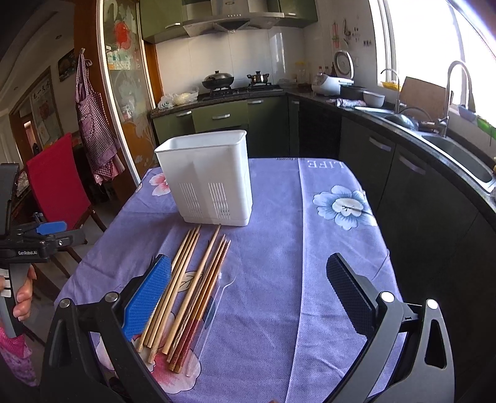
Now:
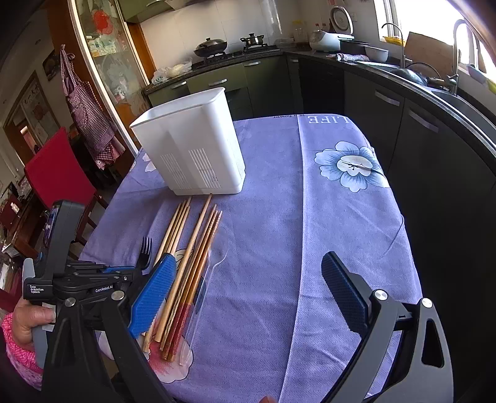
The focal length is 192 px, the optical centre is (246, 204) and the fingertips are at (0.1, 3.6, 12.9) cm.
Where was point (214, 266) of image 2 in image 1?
[224, 287]
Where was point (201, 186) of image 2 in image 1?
[212, 216]
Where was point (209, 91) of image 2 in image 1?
[231, 132]
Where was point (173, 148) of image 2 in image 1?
[194, 179]
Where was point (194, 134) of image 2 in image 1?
[216, 169]
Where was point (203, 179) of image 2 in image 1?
[215, 210]
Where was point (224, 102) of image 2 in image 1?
[244, 144]
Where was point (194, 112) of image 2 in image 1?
[221, 150]
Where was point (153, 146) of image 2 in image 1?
[174, 174]
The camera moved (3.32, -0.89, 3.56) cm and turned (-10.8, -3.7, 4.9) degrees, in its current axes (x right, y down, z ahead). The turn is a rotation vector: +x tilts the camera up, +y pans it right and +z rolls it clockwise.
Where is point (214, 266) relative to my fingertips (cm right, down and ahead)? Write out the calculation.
Same point in image 1: (224, 287)
Lens distortion: small
With the camera's turn undone = (224, 287) rotated by (10.8, 3.7, -4.9) degrees = (243, 248)
Disparity in x = 243 - 214 = 29 px
Pixels from centre = 243 - 246 = -3 px
Depth = (focal length · move right - pixels from centre · move ahead) / disparity = (192 · 3.32 - (-3) · 3.56) / 29 = (637.44 - (-10.68)) / 29 = 648.12 / 29 = 22.3 cm
Right of the camera ≈ -3.9 cm
Down from the camera ≈ 7.5 cm
Offset = (right, down, depth) - fingertips = (-3.9, 7.5, 22.3) - (0.1, 3.6, 12.9) = (-4.0, 3.9, 9.4) cm
Between the fingers? no
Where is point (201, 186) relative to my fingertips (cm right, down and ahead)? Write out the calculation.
Same point in image 1: (212, 216)
Lens distortion: too large to triangulate
Depth ≈ 30.2 cm
Right of the camera ≈ -7.3 cm
Down from the camera ≈ -2.9 cm
Offset = (right, down, depth) - fingertips = (-7.3, -2.9, 30.2) - (0.1, 3.6, 12.9) = (-7.4, -6.5, 17.3) cm
Between the fingers? no
